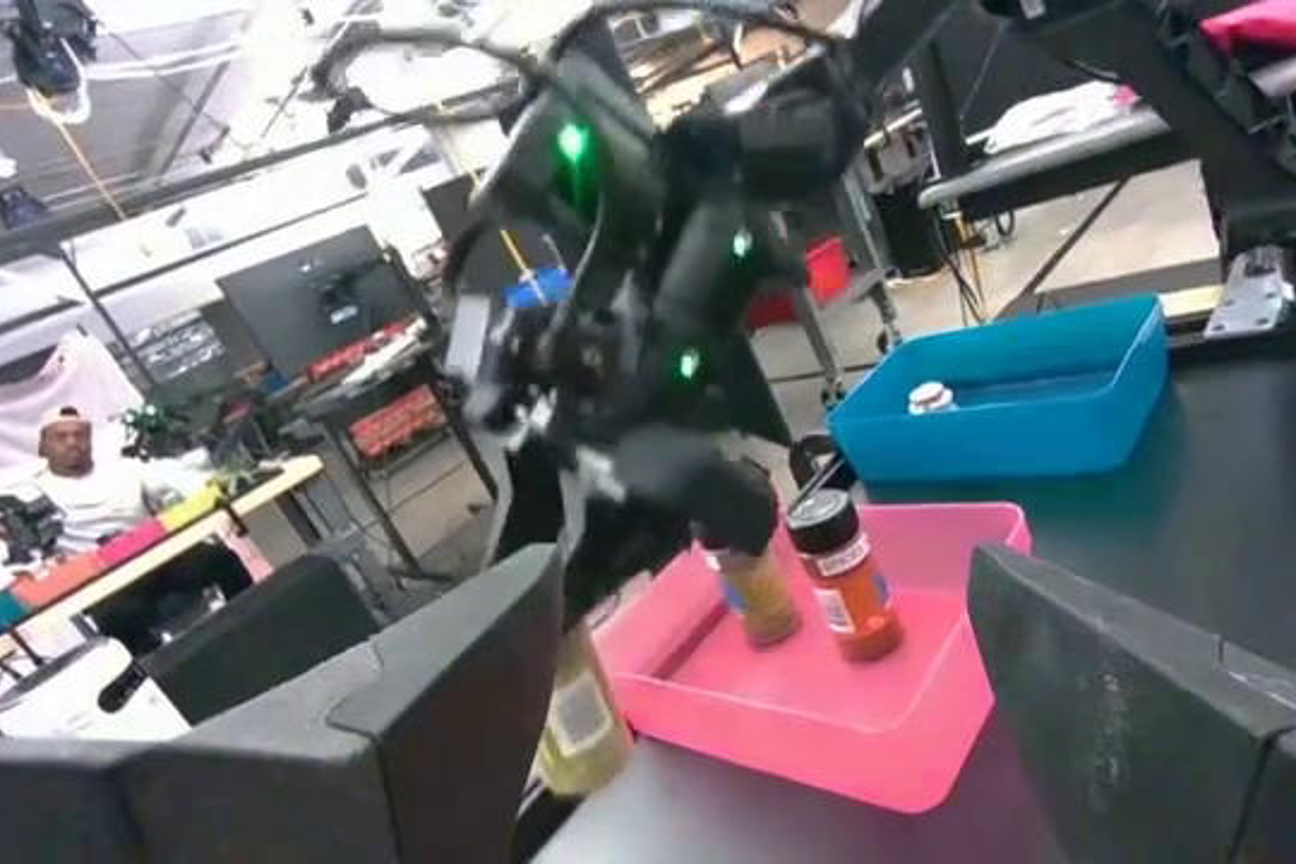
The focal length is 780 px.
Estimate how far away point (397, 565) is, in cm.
341.9
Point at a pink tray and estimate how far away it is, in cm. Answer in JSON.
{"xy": [860, 730], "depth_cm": 36.3}
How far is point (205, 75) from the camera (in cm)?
431.2
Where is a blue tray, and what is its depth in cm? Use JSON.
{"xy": [1057, 375], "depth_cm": 72.6}
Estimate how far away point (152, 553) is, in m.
2.366
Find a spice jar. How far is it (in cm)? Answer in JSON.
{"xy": [826, 531], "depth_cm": 46.8}
